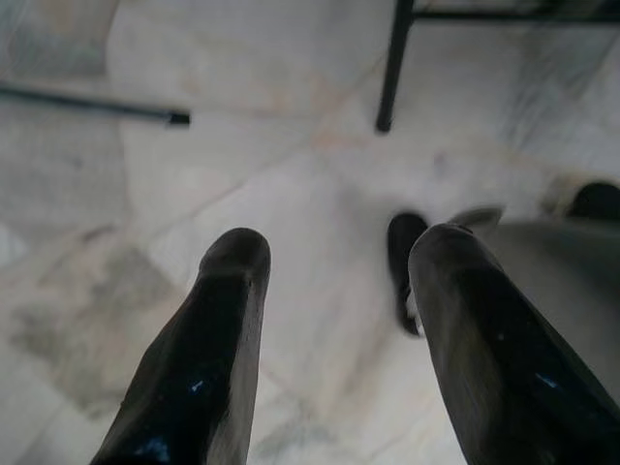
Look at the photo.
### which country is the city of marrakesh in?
marrakesh is in morocco.

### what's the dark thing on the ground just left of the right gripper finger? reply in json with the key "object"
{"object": "shoe"}

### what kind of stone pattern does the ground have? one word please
marbled

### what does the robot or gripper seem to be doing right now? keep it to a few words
hanging open, not holding anything

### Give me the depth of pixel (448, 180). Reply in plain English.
From where the picture was taken, pixel (448, 180) is about 58.6 centimetres away.

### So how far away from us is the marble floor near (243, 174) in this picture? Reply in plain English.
The z-distance from the camera to the marble floor near (243, 174) is 61.1 centimetres.

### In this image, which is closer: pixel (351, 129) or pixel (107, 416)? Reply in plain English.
Looking at pixel (351, 129) and pixel (107, 416), what sits nearer the lens is pixel (351, 129).

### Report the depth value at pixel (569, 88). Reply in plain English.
As far as I can tell, pixel (569, 88) is 56.3 centimetres from the camera.

